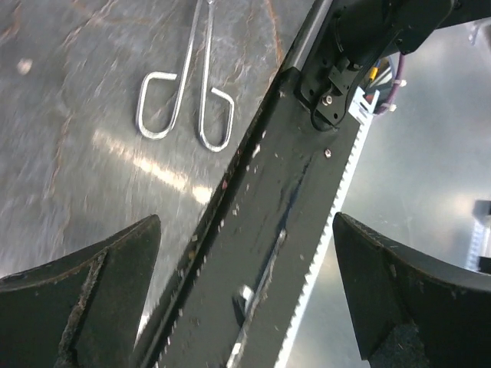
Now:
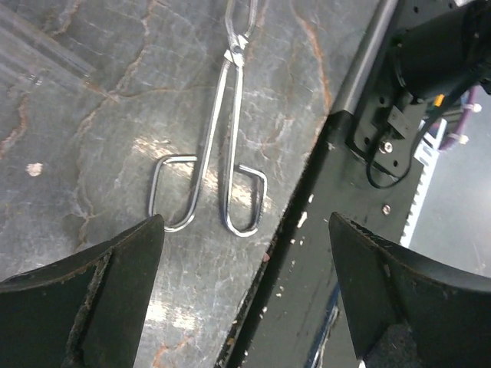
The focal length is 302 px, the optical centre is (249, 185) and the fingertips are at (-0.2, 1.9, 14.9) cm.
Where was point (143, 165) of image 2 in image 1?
[120, 81]
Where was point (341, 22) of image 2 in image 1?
out of view
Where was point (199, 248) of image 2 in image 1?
[167, 159]
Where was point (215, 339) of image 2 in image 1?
[178, 242]
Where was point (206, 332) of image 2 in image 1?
[170, 234]
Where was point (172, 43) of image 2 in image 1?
out of view
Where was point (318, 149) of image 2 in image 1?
[271, 96]
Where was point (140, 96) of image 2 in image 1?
[120, 23]
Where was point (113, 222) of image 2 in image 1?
[92, 124]
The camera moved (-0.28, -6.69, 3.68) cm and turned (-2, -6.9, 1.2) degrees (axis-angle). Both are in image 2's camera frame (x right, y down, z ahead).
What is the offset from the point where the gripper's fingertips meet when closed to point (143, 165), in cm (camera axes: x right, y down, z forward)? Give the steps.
Match in image 1: (120, 81)
Lens distortion: small
Corrected for the turn = (120, 81) rotated by (2, 6.9, -1.2) degrees = (158, 76)
Parallax in y = 76 - 165 = -89 px
Pixels from centre = 76 - 185 = -109 px
Depth = (focal length · move down - pixels from centre · move ahead) / parallax = (302 · (-6.69) - (-109) · 3.68) / (-89) = (-2020.38 - (-401.12)) / (-89) = -1619.26 / (-89) = 18.2 cm
Right of the camera = (x - centre x) · depth / focal length = (143 - 249) · 18.2 / 302 = -6.4 cm
Down from the camera = (y - centre y) · depth / focal length = (165 - 185) · 18.2 / 302 = -1.2 cm
Offset = (right, down, depth) - fingertips = (-6.4, -1.2, 18.2) - (-0.2, 1.9, 14.9) = (-6.2, -3.1, 3.3) cm
Between the fingers? no
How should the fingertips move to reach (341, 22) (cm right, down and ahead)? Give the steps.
Match in image 1: out of view, so can't triangulate
Depth ≈ 24.8 cm
Right of the camera = (x - centre x) · depth / focal length = (341 - 249) · 24.8 / 302 = 7.6 cm
Down from the camera = (y - centre y) · depth / focal length = (22 - 185) · 24.8 / 302 = -13.4 cm
Offset = (right, down, depth) - fingertips = (7.6, -13.4, 24.8) - (-0.2, 1.9, 14.9) = (7.8, -15.3, 9.9) cm
Between the fingers? no
